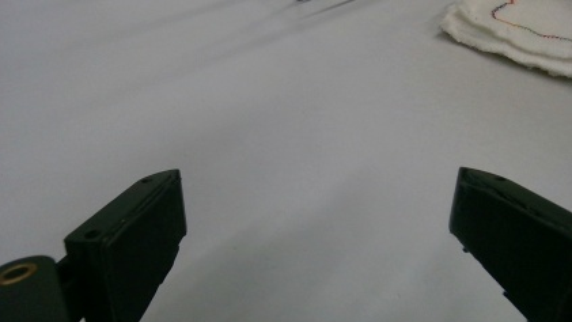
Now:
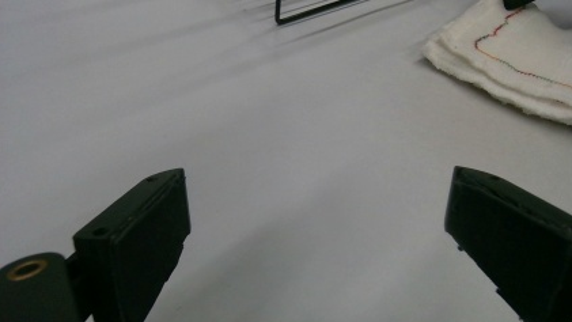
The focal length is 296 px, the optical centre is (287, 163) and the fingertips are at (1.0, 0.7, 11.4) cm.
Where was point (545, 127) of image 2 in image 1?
[571, 85]
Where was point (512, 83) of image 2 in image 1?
[538, 48]
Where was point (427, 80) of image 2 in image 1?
[448, 54]
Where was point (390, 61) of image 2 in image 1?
[410, 36]
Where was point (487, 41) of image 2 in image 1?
[504, 10]
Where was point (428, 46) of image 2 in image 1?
[447, 20]
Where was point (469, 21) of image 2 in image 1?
out of view
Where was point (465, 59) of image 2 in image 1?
[487, 29]
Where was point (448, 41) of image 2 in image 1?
[468, 13]
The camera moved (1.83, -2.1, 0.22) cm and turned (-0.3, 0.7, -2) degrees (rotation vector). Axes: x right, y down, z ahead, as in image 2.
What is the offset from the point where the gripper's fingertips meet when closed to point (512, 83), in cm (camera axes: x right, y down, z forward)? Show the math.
Match in image 1: (538, 48)
Lens distortion: small
Corrected for the turn = (538, 48) rotated by (0.3, -0.7, 2) degrees = (536, 56)
Parallax in y = 56 - 83 = -27 px
Pixels from centre = 56 - 163 = -107 px
Depth = (focal length * move down - pixels from centre * move ahead) / parallax = (296 * (-2.1) - (-107) * 0.22) / (-27) = (-621.6 - (-23.54)) / (-27) = -598.06 / (-27) = 22.2 cm
Right of the camera ~ 17.2 cm
Down from the camera ~ -6.0 cm
Offset = (right, down, depth) - fingertips = (17.2, -6.0, 22.2) - (1.0, 0.7, 11.4) = (16.2, -6.7, 10.8) cm
Would closing now pinch that exact spot? no
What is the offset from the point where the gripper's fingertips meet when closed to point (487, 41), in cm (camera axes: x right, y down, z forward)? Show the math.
Match in image 1: (504, 10)
Lens distortion: small
Corrected for the turn = (504, 10) rotated by (0.3, -0.7, 2) degrees = (504, 17)
Parallax in y = 17 - 41 = -24 px
Pixels from centre = 17 - 163 = -146 px
Depth = (focal length * move down - pixels from centre * move ahead) / parallax = (296 * (-2.1) - (-146) * 0.22) / (-24) = (-621.6 - (-32.12)) / (-24) = -589.48 / (-24) = 24.6 cm
Right of the camera ~ 16.8 cm
Down from the camera ~ -10.3 cm
Offset = (right, down, depth) - fingertips = (16.8, -10.3, 24.6) - (1.0, 0.7, 11.4) = (15.8, -11.0, 13.2) cm
Would closing now pinch that exact spot? no
